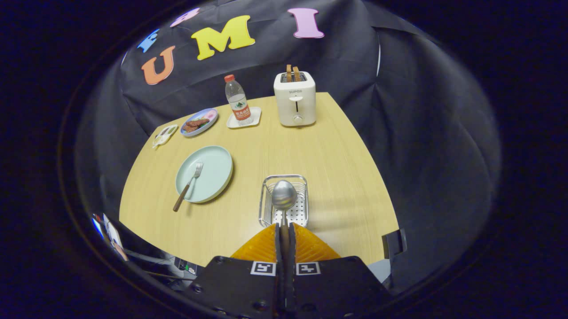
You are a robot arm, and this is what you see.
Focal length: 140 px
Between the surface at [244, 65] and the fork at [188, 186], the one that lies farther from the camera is the surface at [244, 65].
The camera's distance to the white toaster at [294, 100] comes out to 36.5 cm.
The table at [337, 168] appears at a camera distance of 35.8 cm.
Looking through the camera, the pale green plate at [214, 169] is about 39.2 cm away.
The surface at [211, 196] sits 31.1 cm from the camera.
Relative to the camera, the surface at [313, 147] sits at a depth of 41.5 cm.
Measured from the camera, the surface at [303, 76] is 41.3 cm away.
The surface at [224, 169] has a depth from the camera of 38.7 cm.
